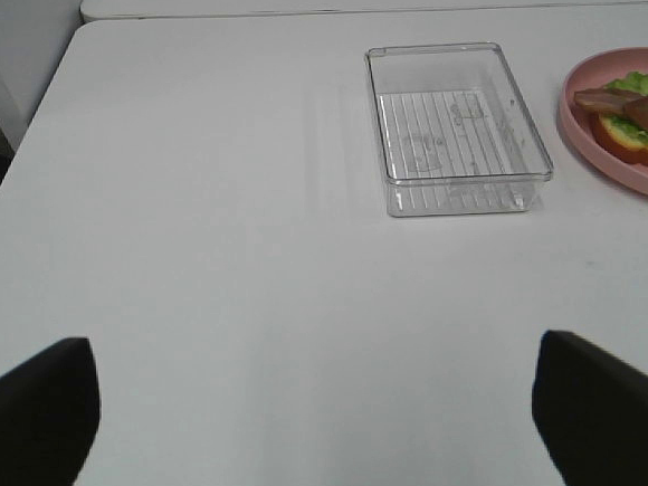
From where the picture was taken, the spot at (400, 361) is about 38.8 centimeters away.
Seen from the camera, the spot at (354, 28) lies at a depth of 65.7 centimeters.
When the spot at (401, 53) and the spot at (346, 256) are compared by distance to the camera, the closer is the spot at (346, 256).
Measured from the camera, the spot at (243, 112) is 56.1 centimeters away.
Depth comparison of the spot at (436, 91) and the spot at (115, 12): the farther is the spot at (115, 12).
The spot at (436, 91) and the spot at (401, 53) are 6.0 centimeters apart.
